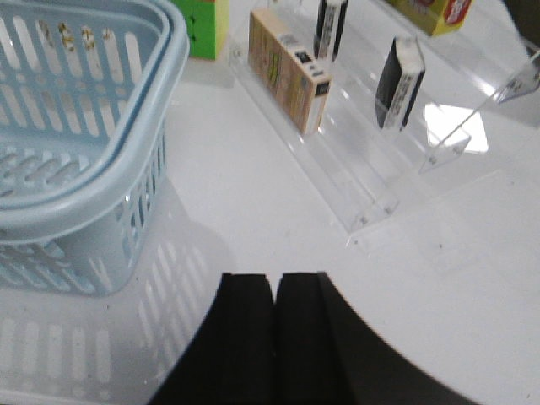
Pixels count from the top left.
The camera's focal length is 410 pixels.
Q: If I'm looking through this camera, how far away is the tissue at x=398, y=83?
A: 37.3cm
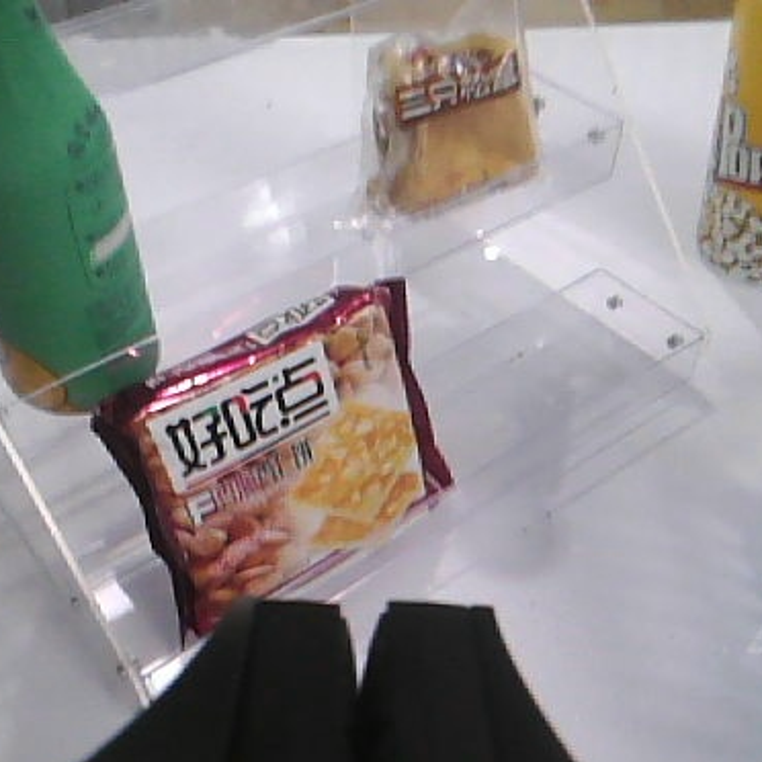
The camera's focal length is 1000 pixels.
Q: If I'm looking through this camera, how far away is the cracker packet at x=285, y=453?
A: 41.4cm
